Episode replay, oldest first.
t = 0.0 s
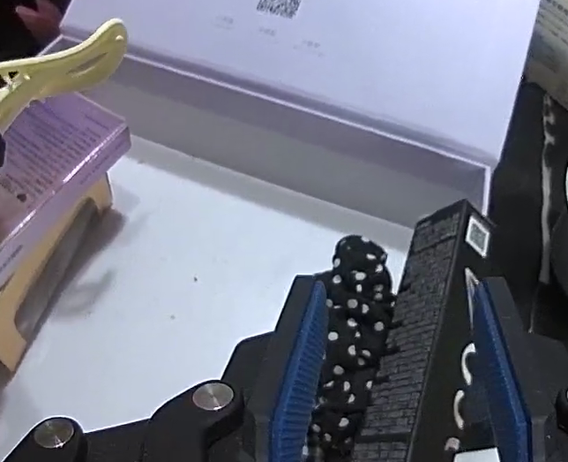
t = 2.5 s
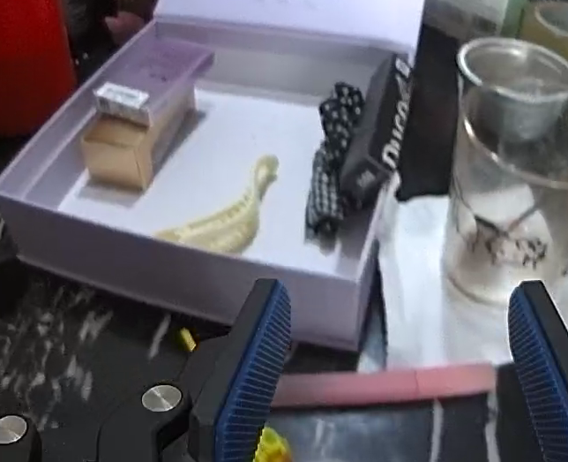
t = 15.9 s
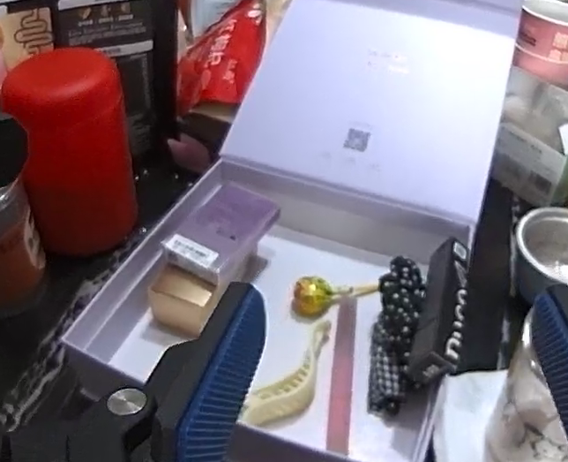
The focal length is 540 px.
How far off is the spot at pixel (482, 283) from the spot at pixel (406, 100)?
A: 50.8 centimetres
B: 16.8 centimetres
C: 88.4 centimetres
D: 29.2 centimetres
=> B
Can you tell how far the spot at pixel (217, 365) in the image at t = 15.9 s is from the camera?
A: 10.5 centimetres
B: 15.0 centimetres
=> A
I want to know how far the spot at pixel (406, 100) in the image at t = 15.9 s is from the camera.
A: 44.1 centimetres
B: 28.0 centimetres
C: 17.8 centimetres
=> A
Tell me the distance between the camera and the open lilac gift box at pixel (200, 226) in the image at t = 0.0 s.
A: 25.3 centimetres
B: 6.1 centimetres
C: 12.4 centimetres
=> A
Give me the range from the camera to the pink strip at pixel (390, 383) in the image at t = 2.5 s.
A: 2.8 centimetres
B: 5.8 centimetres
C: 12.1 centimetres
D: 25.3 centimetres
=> D
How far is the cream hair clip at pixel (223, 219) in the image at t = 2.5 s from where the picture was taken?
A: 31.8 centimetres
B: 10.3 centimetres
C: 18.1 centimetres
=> A
